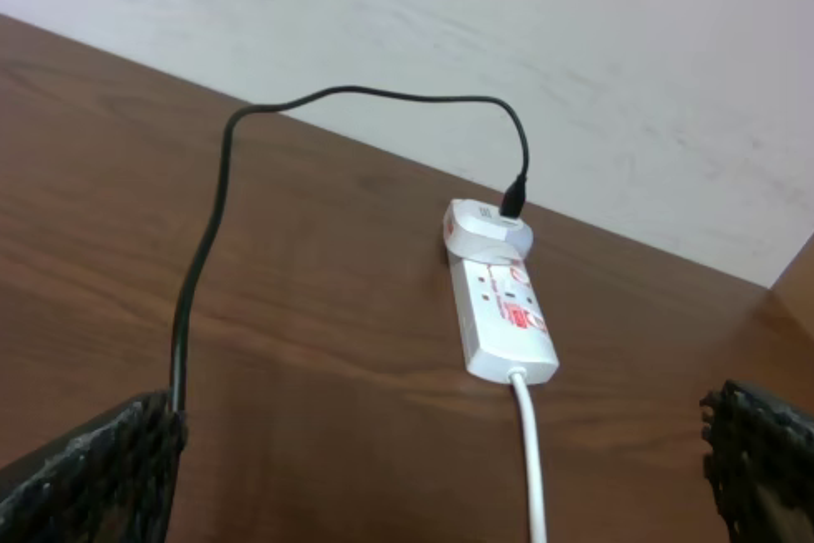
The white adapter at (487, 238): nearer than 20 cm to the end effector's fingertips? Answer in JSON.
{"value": false}
